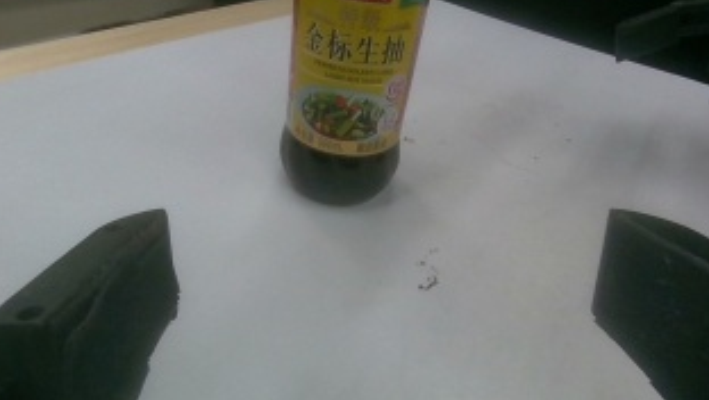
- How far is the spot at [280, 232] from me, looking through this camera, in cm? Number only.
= 24.1
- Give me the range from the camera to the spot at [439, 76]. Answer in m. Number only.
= 0.430
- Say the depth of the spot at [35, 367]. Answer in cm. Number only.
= 5.6
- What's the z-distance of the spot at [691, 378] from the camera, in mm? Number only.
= 74
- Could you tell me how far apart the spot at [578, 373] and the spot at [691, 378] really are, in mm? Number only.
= 141
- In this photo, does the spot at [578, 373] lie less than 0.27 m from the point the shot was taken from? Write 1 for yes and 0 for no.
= 1
